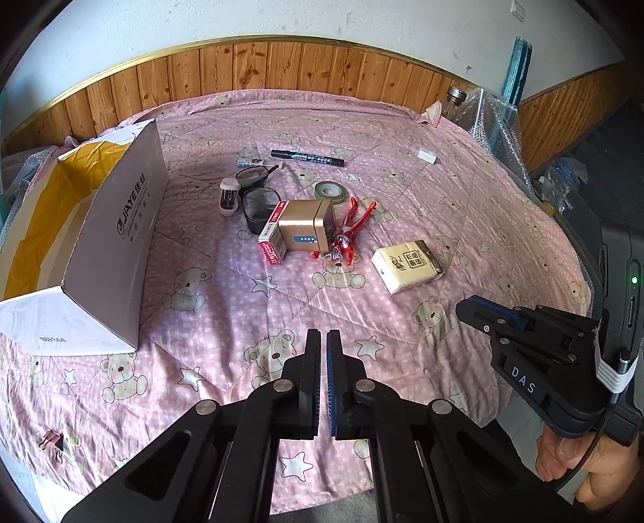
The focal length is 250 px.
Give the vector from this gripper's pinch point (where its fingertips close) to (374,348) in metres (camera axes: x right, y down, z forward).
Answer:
(0.052, 0.039, 0.100)

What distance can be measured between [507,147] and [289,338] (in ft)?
3.119

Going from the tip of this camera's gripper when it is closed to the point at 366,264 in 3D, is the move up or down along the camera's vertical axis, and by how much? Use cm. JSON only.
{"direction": "up", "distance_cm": 4.5}

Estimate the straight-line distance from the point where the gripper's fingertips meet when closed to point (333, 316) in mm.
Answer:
118

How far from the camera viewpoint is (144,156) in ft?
0.770

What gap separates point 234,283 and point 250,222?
3.26 inches

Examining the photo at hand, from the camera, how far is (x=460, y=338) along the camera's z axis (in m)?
0.249

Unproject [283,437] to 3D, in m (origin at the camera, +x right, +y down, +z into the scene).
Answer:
(-0.012, 0.053, 0.067)

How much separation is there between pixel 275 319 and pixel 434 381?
0.175m

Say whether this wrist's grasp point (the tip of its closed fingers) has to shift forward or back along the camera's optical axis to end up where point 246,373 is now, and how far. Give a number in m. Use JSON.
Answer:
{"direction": "forward", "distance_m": 0.069}

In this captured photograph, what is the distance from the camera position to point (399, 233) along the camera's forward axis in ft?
1.097

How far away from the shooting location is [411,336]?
0.244m

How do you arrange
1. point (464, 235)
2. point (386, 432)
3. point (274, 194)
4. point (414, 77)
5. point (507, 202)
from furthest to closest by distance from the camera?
point (414, 77), point (507, 202), point (464, 235), point (274, 194), point (386, 432)

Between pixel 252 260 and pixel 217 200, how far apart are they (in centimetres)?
12.6

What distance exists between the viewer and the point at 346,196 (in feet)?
1.197

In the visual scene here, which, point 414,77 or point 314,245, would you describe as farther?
point 414,77

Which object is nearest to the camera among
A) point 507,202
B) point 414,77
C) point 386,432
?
point 386,432

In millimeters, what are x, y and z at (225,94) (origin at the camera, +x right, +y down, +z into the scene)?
(-259, -480, 501)

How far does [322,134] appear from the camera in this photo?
0.490 m

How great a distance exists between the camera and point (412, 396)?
8.11 inches

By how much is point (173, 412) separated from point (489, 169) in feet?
2.805

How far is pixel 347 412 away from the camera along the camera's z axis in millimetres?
69

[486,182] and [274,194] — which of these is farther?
[486,182]

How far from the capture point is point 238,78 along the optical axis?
1.583 feet

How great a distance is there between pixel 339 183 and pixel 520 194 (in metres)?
0.554

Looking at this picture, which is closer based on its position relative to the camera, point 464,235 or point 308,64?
point 464,235

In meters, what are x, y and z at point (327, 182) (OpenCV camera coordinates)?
(0.008, -0.142, 0.371)
